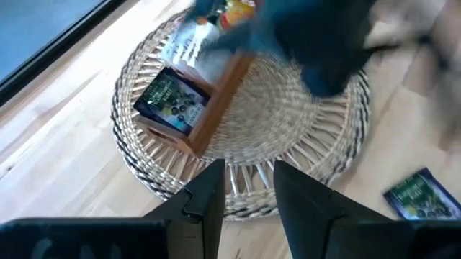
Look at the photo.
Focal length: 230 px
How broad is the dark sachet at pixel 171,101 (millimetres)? Something like 73 millimetres.
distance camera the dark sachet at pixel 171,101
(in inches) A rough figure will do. About 11 inches.
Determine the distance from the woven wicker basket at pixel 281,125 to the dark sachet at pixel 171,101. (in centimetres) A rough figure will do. I get 15 centimetres.
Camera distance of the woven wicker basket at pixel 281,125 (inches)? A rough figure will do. I'd say 13 inches.
